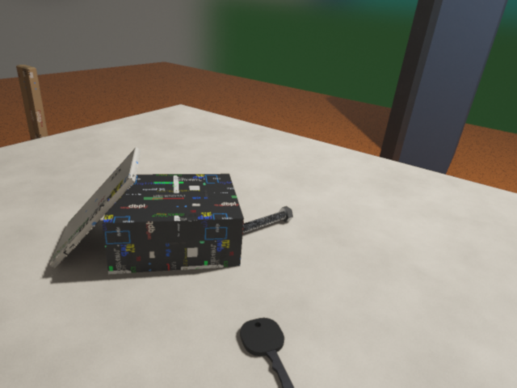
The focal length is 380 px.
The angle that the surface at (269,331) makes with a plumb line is 90 deg.
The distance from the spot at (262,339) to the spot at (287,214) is 0.140 m.
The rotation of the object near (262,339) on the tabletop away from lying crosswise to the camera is 69 deg.
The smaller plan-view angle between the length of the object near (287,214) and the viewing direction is 50 deg.
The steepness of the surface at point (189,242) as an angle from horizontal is 90 deg.
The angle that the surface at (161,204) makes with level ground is 0 deg.
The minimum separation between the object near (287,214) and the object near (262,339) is 0.093 m.
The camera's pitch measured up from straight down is 63 deg.
